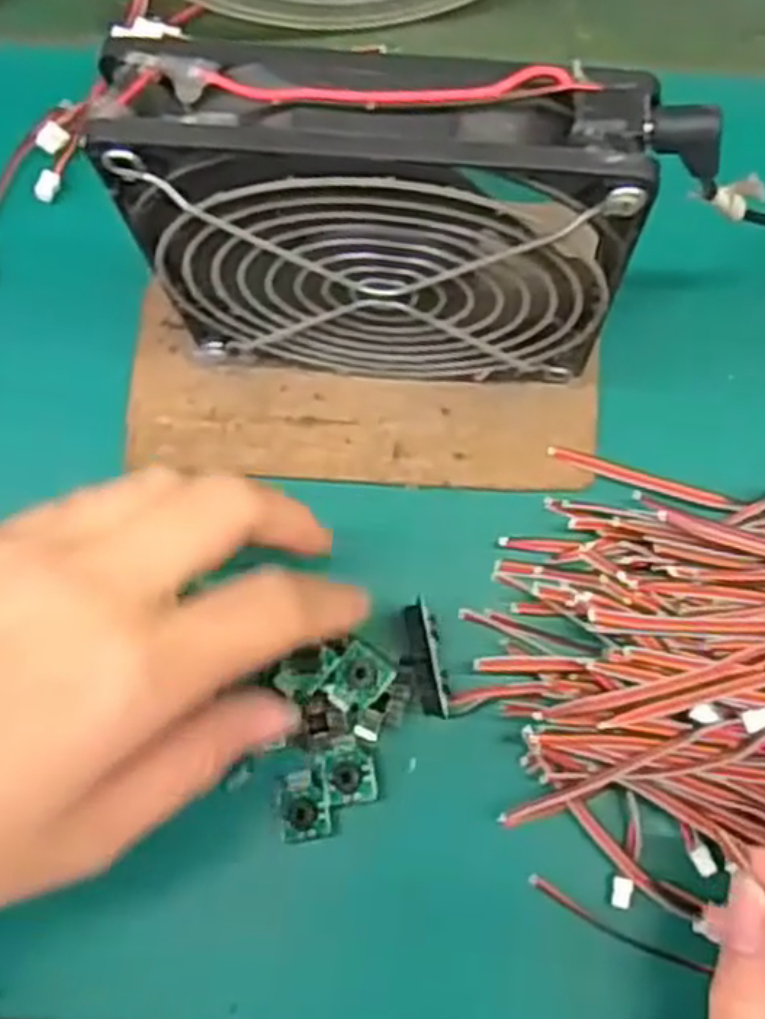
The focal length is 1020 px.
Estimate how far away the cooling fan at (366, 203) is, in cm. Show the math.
Edges: (84, 135), (715, 187)
True size ≈ 16.3 cm
Size in the image = √((715 - 84)² + (187 - 135)²) = 633 px
Distance = focal length · true size / size in the image = 1020 · 16.3 / 633 = 26.3 cm
